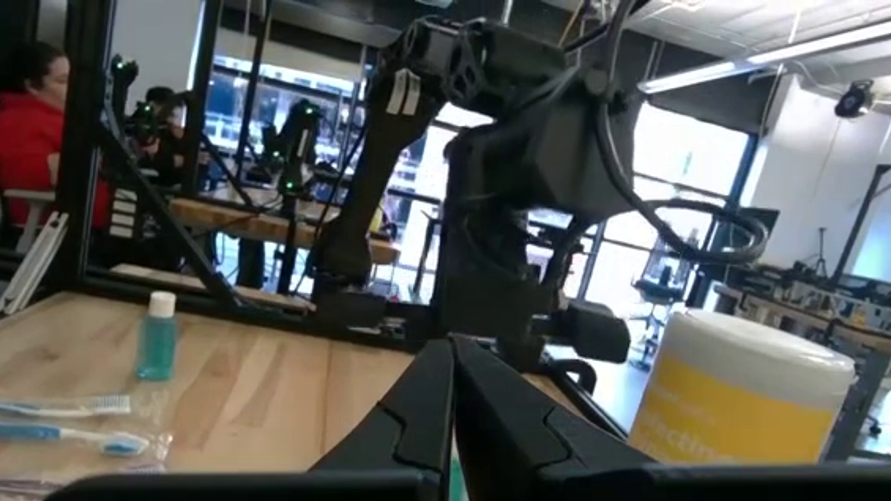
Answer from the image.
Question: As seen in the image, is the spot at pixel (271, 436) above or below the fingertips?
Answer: In the image, the spot at pixel (271, 436) is below the fingertips.

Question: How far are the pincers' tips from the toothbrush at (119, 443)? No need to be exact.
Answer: I estimate 39 centimeters.

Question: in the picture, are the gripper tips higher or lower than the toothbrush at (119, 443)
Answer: In the picture, the gripper tips appear higher than the toothbrush at (119, 443).

